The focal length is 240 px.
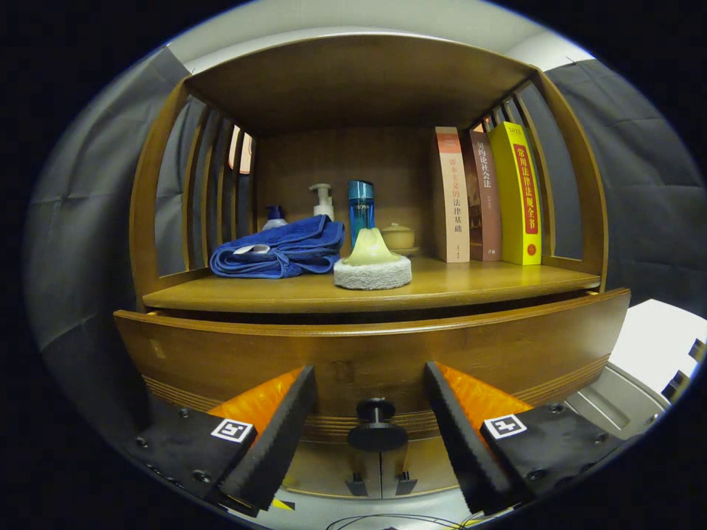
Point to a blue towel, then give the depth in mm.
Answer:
(280, 250), 301 mm

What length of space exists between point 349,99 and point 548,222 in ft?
1.47

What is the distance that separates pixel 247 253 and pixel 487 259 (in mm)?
374

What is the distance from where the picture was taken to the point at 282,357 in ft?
0.48

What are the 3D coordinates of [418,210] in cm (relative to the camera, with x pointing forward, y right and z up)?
(53.2, 14.9, 14.7)

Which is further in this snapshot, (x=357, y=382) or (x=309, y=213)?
(x=309, y=213)

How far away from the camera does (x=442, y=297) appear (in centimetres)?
18.7

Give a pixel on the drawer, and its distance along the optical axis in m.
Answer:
(371, 353), 0.142 m

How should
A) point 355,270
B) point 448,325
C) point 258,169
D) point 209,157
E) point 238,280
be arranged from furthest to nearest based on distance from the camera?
point 258,169 > point 209,157 > point 238,280 > point 355,270 > point 448,325

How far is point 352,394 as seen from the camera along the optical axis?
144 mm

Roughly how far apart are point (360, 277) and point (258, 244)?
0.569ft

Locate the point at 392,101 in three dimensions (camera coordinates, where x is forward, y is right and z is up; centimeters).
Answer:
(38.3, 7.4, 39.3)

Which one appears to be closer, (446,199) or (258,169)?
(446,199)

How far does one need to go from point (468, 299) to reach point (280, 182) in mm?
522

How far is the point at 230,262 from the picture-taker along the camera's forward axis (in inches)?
12.58

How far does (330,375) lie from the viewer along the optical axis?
5.68 inches

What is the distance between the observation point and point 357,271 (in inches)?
8.62

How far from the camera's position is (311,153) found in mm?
527

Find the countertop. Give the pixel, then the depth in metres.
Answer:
(478, 283), 0.213 metres

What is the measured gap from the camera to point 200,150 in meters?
0.31
